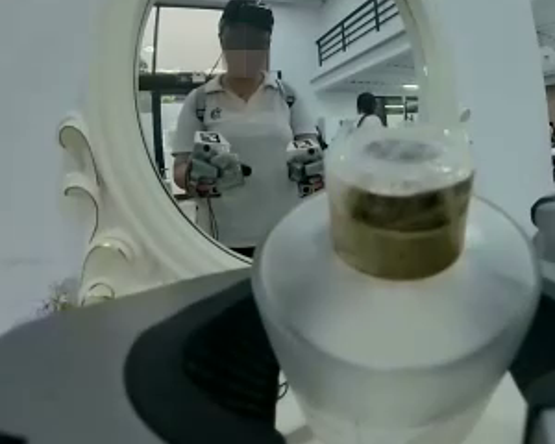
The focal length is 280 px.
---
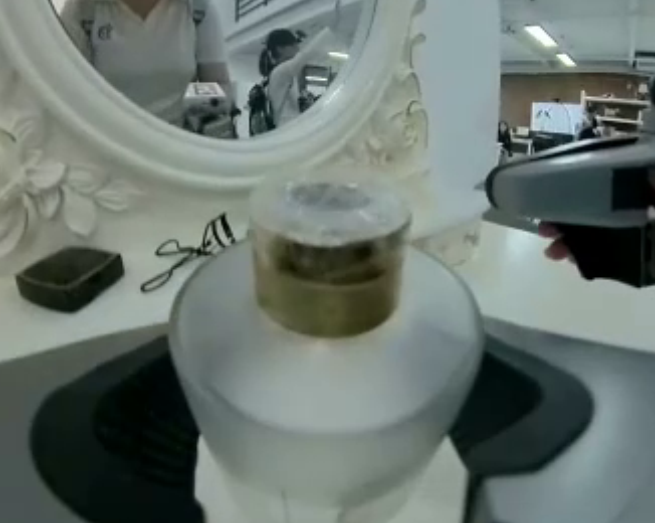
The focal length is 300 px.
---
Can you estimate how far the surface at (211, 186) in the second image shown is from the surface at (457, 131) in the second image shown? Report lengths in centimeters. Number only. 53.4
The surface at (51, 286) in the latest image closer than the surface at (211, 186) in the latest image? Yes.
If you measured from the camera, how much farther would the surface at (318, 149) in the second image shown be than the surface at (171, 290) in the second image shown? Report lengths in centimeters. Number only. 11.9
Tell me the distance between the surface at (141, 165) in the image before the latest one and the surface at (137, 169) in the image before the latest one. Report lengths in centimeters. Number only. 0.6
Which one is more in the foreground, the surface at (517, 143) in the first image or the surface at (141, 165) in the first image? surface at (141, 165) in the first image
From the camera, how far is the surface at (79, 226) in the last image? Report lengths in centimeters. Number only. 22.0
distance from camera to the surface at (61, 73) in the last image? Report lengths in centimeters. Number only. 15.0
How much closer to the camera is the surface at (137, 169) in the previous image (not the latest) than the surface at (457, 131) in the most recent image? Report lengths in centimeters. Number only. 26.2
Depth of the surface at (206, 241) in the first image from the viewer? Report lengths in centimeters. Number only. 35.9
